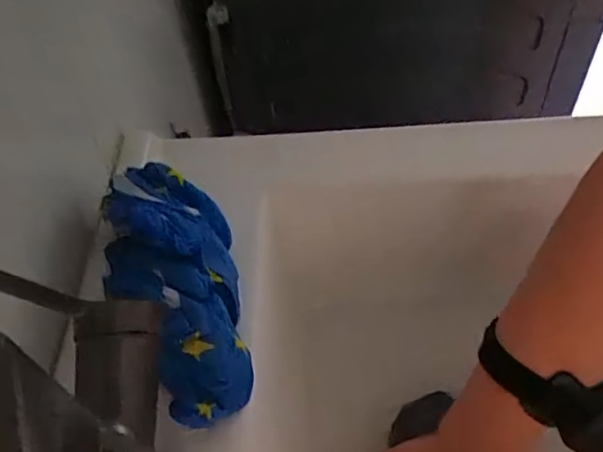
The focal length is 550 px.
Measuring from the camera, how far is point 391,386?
1.787ft

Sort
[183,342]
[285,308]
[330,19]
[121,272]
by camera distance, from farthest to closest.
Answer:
[330,19]
[285,308]
[121,272]
[183,342]

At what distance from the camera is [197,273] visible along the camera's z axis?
1.123 feet

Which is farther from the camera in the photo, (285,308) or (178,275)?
(285,308)

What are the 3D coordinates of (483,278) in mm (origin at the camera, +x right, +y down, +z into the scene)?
(171, 50, 520)

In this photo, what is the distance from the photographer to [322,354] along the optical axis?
1.719 feet

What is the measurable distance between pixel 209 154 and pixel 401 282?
0.212 metres

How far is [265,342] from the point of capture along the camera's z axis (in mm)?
503

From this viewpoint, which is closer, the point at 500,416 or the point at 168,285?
the point at 168,285

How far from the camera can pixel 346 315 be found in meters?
0.515

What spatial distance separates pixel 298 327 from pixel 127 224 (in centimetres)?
20.6

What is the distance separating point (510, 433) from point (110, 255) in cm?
29.0

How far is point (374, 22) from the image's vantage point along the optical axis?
2.491ft

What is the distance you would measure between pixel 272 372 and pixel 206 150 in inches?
8.38

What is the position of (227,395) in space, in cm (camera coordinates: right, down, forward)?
(-4.4, 10.0, 32.7)

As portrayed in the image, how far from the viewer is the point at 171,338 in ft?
1.021

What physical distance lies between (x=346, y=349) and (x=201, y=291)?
228mm

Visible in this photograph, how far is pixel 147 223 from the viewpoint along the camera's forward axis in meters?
0.355

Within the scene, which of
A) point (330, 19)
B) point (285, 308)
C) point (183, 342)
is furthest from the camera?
point (330, 19)

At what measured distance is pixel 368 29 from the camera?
76.9 cm

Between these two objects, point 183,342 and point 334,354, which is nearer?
point 183,342

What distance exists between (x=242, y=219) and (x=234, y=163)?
73 mm

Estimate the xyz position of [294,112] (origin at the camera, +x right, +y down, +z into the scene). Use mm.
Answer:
(-12, -190, 927)
